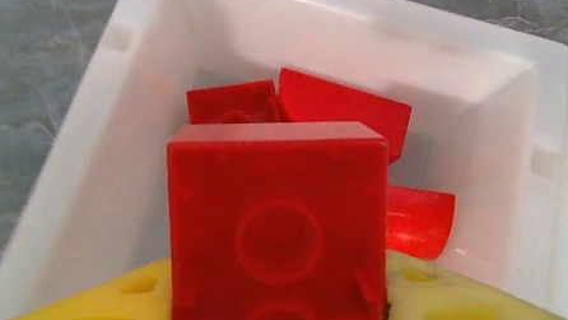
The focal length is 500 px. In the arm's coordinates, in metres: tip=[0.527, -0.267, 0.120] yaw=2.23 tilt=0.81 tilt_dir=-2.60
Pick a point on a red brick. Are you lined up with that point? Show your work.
Red brick: pixel (276, 259)
Where the gripper would land if it went straight down: (285, 281)
Gap right in the picture ≈ -0.004 m
Gap up in the picture ≈ 0.003 m
Picture right, in the arm's axes = (cos(yaw), sin(yaw)) = (cos(2.23), sin(2.23)) = (-0.612, 0.790)
Picture up, in the arm's axes = (-sin(yaw), cos(yaw)) = (-0.790, -0.612)
Move = gap right × picture right + gap up × picture up = -0.004 × (-0.612, 0.790) + 0.003 × (-0.790, -0.612) = (0.000, -0.005) m
New position = tip + move = (0.527, -0.267) + (0.000, -0.005) = (0.527, -0.272) m
Length of the move = √(0.000² + (-0.005)²) = 0.005 m
Lined up (within 0.02 m)? 0.005 < 0.02, so yes
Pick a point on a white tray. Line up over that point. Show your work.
White tray: pixel (247, 18)
Where the gripper would land if it went straight down: (285, 281)
Gap right in the picture ≈ -0.007 m
Gap up in the picture ≈ 0.075 m
Picture right, in the arm's axes = (cos(yaw), sin(yaw)) = (cos(2.23), sin(2.23)) = (-0.612, 0.790)
Picture up, in the arm's axes = (-sin(yaw), cos(yaw)) = (-0.790, -0.612)
Move = gap right × picture right + gap up × picture up = -0.007 × (-0.612, 0.790) + 0.075 × (-0.790, -0.612) = (-0.055, -0.051) m
New position = tip + move = (0.527, -0.267) + (-0.055, -0.051) = (0.472, -0.318) m
Length of the move = √((-0.055)² + (-0.051)²) = 0.075 m
Lined up before the move (within 0.02 m)? 0.075 ≥ 0.02, so no
